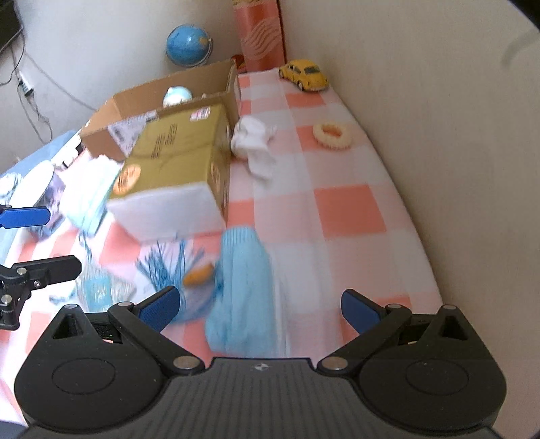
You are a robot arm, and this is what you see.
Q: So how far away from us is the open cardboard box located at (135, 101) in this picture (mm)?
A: 359 mm
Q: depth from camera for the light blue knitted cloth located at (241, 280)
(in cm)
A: 15.4 cm
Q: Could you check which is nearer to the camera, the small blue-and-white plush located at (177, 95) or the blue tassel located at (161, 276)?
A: the blue tassel
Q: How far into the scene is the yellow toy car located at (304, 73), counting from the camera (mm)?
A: 344 mm
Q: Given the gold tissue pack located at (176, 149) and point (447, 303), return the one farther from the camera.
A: the gold tissue pack located at (176, 149)
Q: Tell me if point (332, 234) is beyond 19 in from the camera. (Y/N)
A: N
